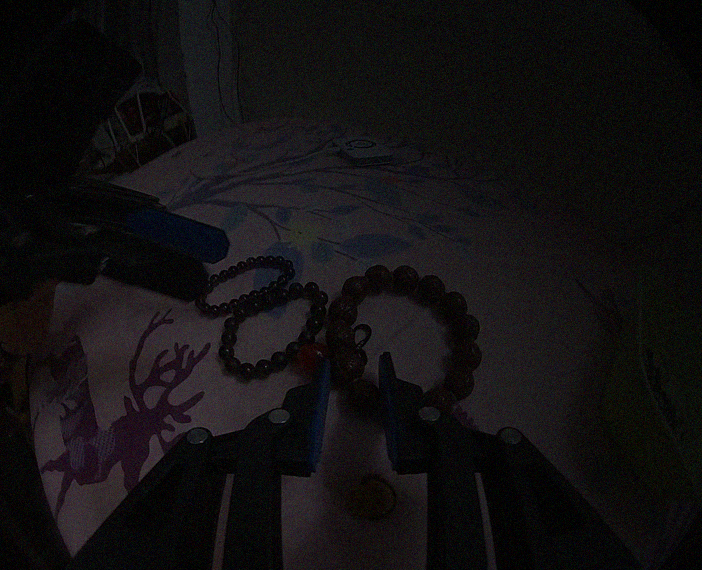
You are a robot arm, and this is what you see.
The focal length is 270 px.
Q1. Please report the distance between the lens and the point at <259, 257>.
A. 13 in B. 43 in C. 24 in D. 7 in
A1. D. 7 in

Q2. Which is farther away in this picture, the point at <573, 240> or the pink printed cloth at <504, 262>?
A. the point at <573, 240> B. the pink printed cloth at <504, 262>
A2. A. the point at <573, 240>

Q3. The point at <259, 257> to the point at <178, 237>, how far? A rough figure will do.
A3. 3 in

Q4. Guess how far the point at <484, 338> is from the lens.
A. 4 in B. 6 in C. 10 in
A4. B. 6 in

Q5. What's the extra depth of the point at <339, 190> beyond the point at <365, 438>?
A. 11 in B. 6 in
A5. B. 6 in

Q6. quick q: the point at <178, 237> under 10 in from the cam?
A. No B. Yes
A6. B. Yes

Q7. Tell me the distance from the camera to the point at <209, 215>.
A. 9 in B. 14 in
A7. A. 9 in

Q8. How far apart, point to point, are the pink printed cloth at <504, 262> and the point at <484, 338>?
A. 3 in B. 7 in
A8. A. 3 in

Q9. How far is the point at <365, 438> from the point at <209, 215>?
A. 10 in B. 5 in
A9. A. 10 in

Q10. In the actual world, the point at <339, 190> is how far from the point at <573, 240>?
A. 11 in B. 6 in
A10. A. 11 in

